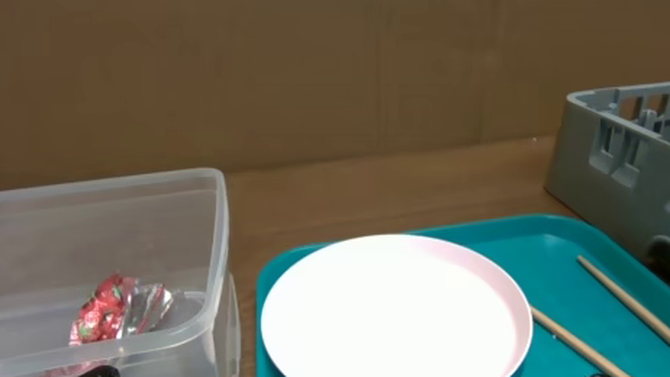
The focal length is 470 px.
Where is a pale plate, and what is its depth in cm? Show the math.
Location: (396, 326)
Edge pixels: (261, 329), (531, 329)
Size in pixels = 531 − 261 = 270 px
True size ≈ 17.9 cm
Depth = focal length × true size ÷ size in pixels = 470 × 17.9 ÷ 270 = 31.2 cm
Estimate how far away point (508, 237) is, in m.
0.436
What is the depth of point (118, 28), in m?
0.504
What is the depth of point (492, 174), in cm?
56.5
